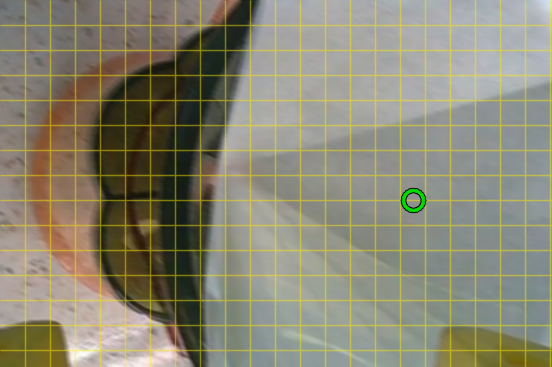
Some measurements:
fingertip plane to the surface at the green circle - 33 mm
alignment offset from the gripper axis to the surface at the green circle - right 32 mm, up 8 mm
